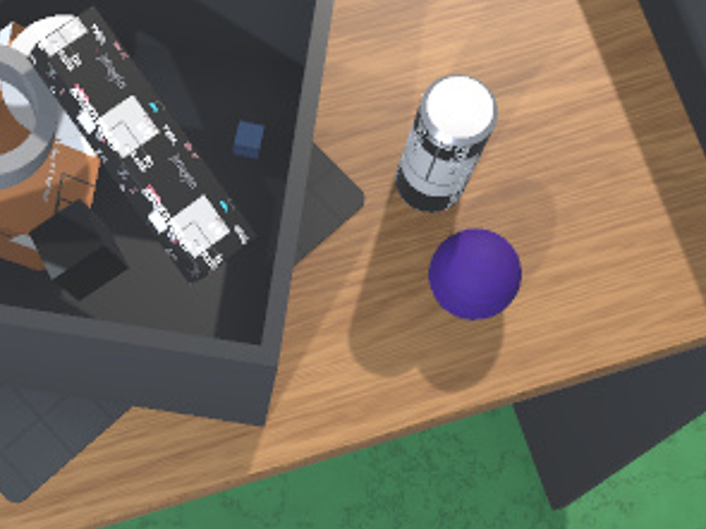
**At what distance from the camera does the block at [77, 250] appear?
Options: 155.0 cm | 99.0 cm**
99.0 cm

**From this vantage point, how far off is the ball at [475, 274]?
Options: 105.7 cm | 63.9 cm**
105.7 cm

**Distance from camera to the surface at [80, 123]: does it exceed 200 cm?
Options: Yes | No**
No

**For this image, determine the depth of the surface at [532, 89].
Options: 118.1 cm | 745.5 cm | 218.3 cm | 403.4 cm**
118.1 cm

